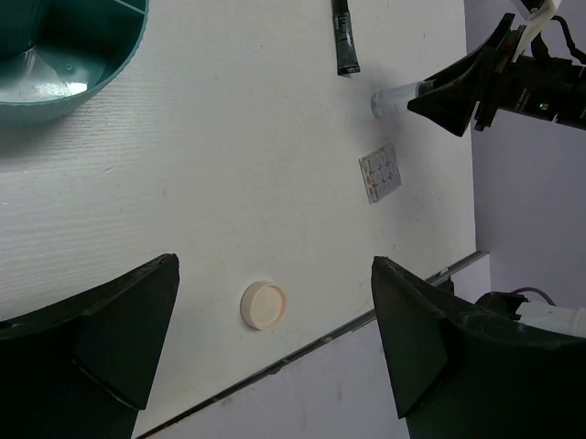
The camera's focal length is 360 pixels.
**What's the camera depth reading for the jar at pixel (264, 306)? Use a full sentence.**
From the lens, the jar at pixel (264, 306) is about 14.6 in away.

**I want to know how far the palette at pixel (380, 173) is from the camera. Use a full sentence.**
The palette at pixel (380, 173) has a depth from the camera of 20.0 in.

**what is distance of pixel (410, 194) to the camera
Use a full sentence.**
From the viewpoint of this photo, pixel (410, 194) is 22.5 in away.

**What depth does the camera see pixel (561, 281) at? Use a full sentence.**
Pixel (561, 281) has a depth from the camera of 27.5 in.

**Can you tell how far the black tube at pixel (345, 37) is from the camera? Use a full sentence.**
The estimated depth of the black tube at pixel (345, 37) from the camera is 17.3 in.

